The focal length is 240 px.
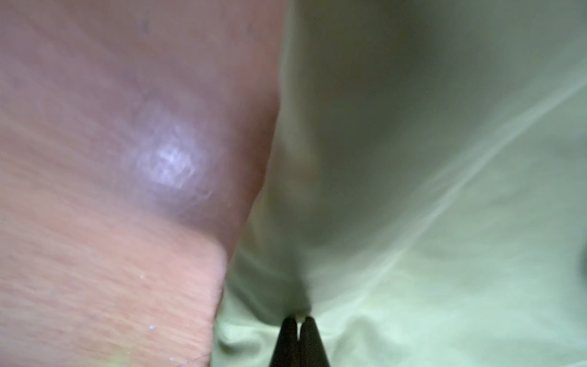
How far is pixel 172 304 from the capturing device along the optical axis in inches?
4.40

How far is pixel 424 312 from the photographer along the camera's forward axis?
11.1 cm

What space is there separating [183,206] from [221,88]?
44mm

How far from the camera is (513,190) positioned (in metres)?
0.09

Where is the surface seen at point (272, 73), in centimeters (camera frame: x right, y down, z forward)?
(-0.7, -3.3, 8.0)

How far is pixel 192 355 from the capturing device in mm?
126

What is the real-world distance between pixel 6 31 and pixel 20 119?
0.074 feet

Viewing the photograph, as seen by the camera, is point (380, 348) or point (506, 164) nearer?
point (506, 164)

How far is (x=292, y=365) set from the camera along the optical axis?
0.235 feet

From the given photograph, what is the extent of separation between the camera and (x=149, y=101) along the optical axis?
0.260ft

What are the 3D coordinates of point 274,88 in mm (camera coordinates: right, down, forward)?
(-6, -29, 82)

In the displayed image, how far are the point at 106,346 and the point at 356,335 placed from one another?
12.2 cm

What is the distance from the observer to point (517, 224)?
0.10m

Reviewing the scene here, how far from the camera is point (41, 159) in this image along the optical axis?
0.268 feet

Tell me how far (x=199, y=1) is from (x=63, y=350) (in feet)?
0.50

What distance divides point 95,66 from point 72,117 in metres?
0.02

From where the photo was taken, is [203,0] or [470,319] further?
[470,319]

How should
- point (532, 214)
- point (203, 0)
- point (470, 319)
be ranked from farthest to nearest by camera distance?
point (470, 319) → point (532, 214) → point (203, 0)

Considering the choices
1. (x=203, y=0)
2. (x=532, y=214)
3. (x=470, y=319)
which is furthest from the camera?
(x=470, y=319)

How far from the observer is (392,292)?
10.7cm

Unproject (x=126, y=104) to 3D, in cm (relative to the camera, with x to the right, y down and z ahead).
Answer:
(-5.3, -2.3, 7.9)

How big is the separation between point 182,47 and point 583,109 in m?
0.13

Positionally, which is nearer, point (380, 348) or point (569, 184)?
point (569, 184)
